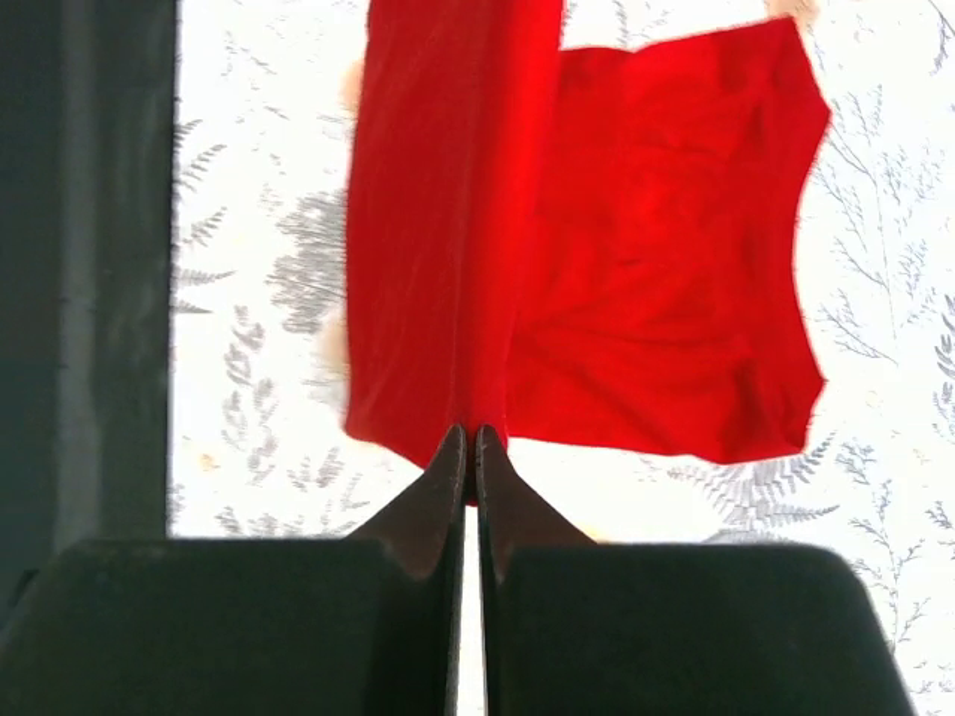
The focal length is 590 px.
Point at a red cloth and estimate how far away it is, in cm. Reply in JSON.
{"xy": [572, 220], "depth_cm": 32.0}
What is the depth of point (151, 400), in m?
0.335
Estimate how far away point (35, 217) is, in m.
0.335
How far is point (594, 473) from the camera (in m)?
0.331
